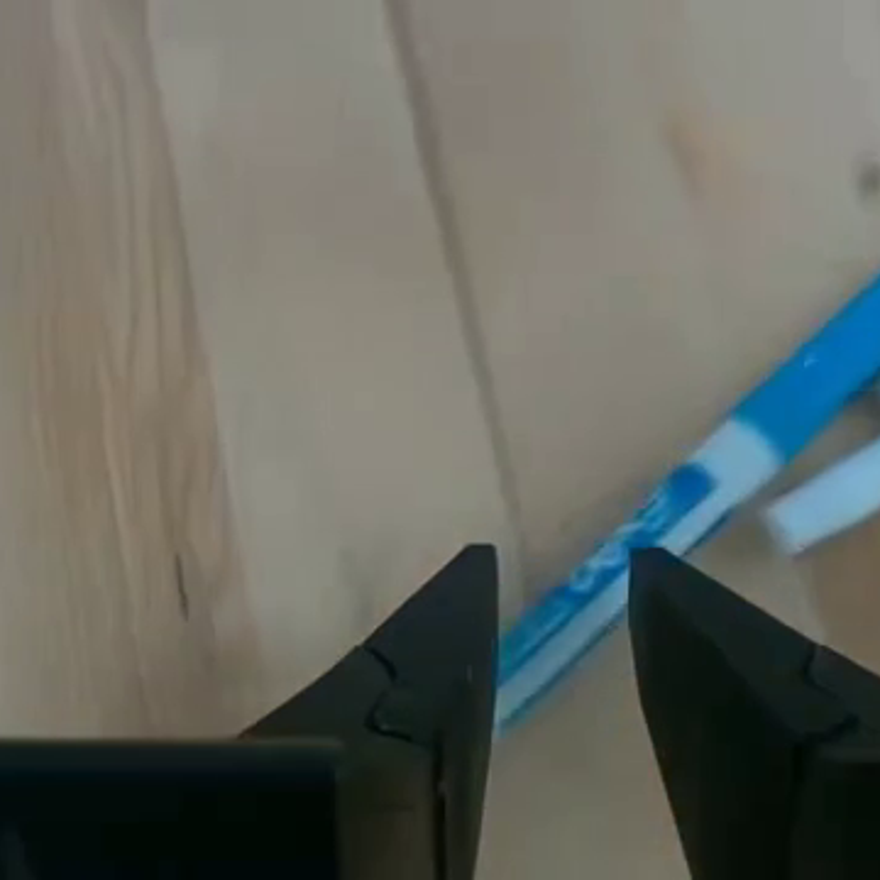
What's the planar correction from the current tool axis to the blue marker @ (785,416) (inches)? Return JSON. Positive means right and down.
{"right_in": 1.4, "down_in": -0.6}

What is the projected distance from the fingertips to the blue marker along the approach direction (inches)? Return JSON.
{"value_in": 1.0}

